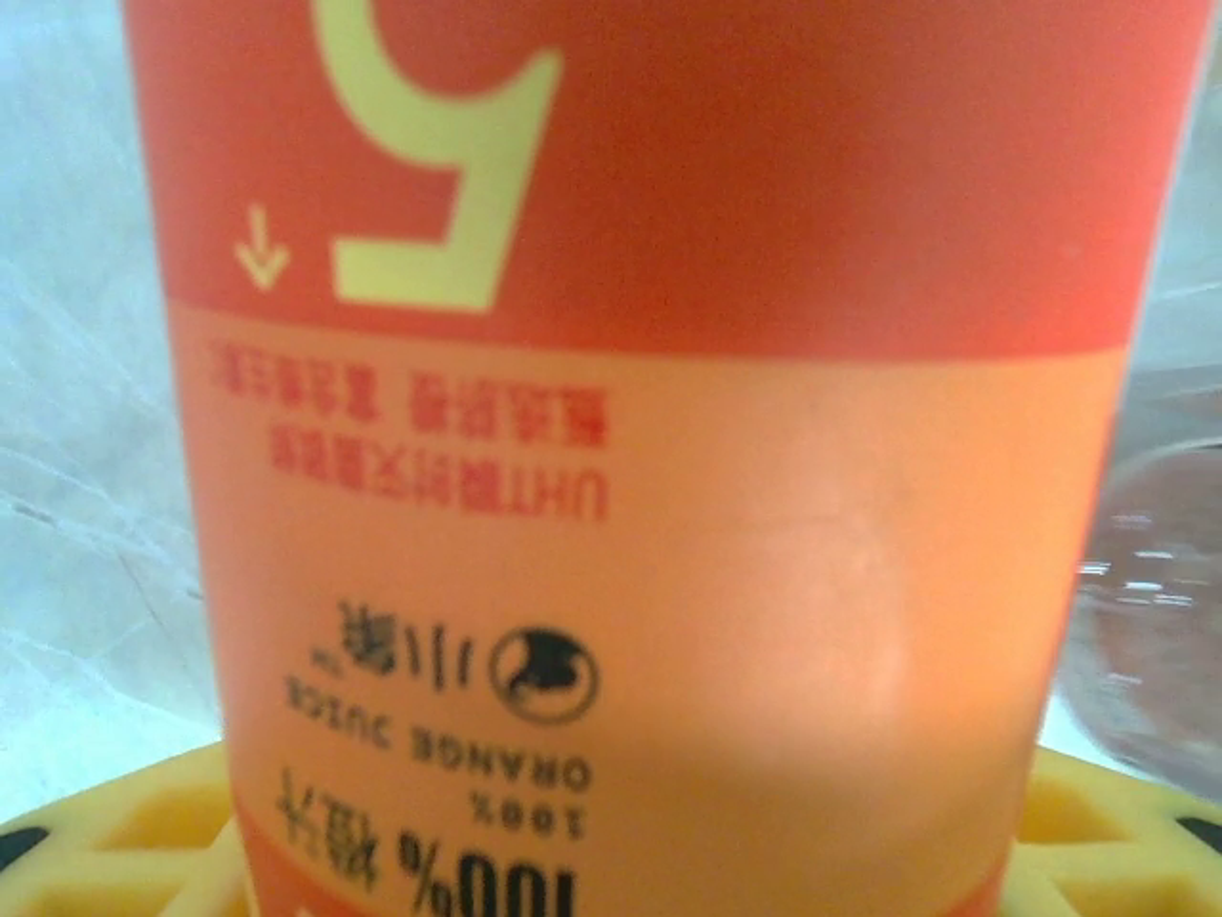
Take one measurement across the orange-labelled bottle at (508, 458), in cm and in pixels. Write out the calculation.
Actual size ≈ 6.3 cm
Opposite edges: (188, 458), (1102, 458)
Size in pixels = 1102 − 188 = 914 px
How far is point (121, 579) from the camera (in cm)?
10.8
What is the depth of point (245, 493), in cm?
4.8
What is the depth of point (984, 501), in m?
0.045
